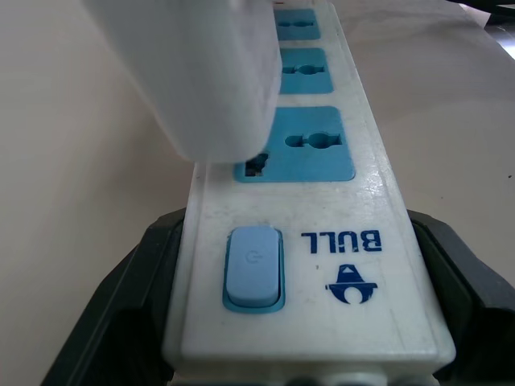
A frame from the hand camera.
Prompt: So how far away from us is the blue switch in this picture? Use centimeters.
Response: 6.5 cm

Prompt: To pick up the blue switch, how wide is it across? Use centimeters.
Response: 1.2 cm

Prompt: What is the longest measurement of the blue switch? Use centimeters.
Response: 1.8 cm

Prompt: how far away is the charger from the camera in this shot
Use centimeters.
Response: 5.6 cm

